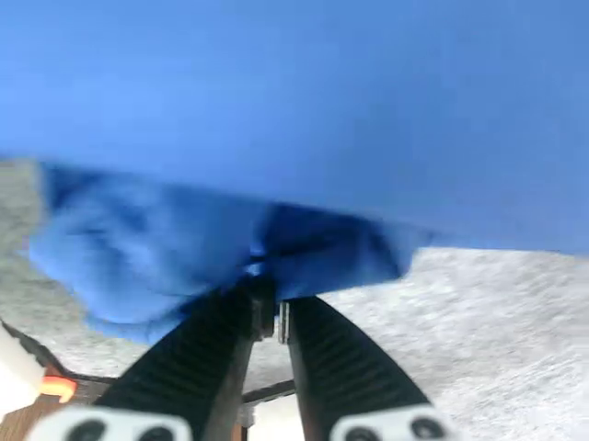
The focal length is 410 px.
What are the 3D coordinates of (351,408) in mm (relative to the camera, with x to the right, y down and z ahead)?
(9, 37, 83)

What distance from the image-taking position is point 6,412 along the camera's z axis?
209 mm

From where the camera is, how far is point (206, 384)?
0.09 metres

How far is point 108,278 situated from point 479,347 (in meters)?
0.19

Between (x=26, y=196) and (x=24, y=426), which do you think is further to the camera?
(x=24, y=426)

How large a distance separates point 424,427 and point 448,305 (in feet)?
0.42

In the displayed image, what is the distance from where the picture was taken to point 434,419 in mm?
76

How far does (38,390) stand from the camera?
0.675 feet

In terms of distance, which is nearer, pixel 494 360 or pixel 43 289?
pixel 43 289

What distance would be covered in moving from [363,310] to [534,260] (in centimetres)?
7.6

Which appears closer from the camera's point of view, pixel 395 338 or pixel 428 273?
pixel 428 273

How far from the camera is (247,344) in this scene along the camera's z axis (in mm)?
114

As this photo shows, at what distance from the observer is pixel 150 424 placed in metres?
0.07

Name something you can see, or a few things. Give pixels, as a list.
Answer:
- crumpled blue cloth shirt [277, 110]

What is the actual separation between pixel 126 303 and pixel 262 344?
9.9 cm

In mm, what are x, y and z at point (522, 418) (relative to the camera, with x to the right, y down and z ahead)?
(164, 148, 311)

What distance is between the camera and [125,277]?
0.12m

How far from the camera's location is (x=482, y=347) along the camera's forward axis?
8.91 inches
